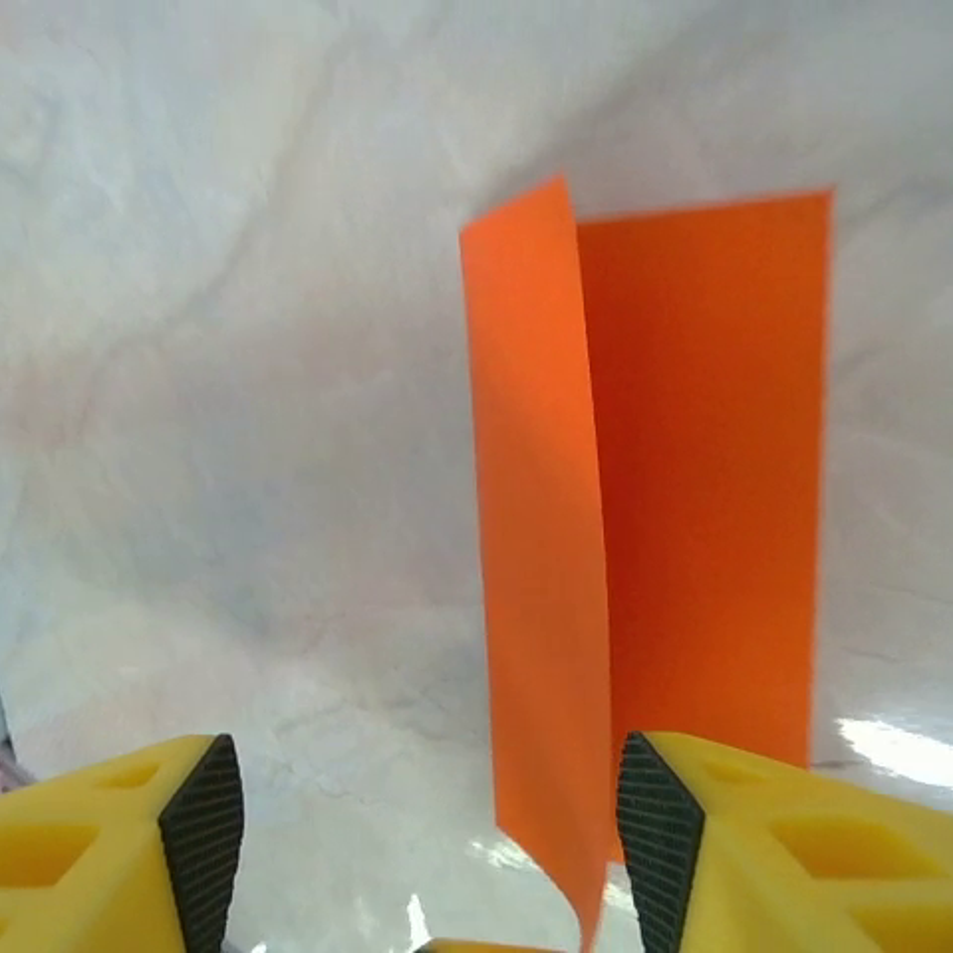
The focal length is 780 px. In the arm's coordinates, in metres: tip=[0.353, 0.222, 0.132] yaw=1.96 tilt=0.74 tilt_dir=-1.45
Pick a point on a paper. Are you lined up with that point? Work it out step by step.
Paper: at (701, 457)
Spot straight below the gripper: (778, 517)
Gap right in the image ≈ -0.019 m
Gap up in the image ≈ 0.011 m
Image right, in the arm's axes = (cos(yaw), sin(yaw)) = (cos(1.96), sin(1.96)) = (-0.379, 0.925)
Image up, in the arm's axes = (-sin(yaw), cos(yaw)) = (-0.925, -0.379)
Move = gap right * image right + gap up * image up = -0.019 * (-0.379, 0.925) + 0.011 * (-0.925, -0.379) = (-0.003, -0.022) m
New position = tip + move = (0.353, 0.222) + (-0.003, -0.022) = (0.350, 0.200) m
Distance to move = sqrt((-0.003)^2 + (-0.022)^2) = 0.022 m
Lined up (within 0.02 m)? 0.022 >= 0.02, so no
